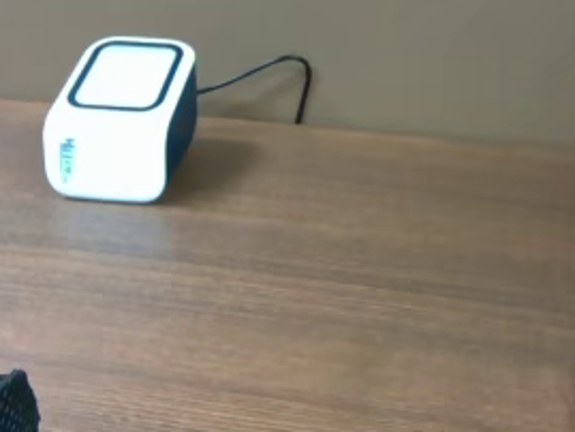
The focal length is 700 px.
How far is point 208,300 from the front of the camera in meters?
0.418

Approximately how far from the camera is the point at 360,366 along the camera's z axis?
368 millimetres

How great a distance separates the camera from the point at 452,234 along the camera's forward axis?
47.3 centimetres

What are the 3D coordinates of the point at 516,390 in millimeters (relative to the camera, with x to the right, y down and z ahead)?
(116, 88, 348)

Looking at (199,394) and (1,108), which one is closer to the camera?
(199,394)

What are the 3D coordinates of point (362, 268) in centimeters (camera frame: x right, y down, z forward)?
(4.8, 3.3, 44.1)

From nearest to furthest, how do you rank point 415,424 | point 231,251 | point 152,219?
point 415,424 → point 231,251 → point 152,219

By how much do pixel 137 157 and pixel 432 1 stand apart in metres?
0.269

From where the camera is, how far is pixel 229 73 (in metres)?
0.637

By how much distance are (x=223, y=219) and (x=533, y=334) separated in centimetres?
22.4

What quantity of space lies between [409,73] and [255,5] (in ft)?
0.481

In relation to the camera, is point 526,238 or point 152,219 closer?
point 526,238

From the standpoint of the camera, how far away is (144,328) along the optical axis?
0.399 metres

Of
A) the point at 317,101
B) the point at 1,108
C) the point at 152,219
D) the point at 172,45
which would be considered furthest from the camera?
the point at 1,108

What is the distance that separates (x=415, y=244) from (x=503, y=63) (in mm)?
208

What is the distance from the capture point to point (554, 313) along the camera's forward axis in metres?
0.397

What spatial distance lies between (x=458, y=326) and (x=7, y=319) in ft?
0.823

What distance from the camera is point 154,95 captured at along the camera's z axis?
0.513 meters

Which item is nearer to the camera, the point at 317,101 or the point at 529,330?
the point at 529,330

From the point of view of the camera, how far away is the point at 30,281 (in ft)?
1.444

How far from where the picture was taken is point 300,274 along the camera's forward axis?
1.438ft

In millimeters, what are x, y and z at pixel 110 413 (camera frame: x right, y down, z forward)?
(-82, 92, 347)

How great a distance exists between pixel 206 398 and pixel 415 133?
1.151 ft
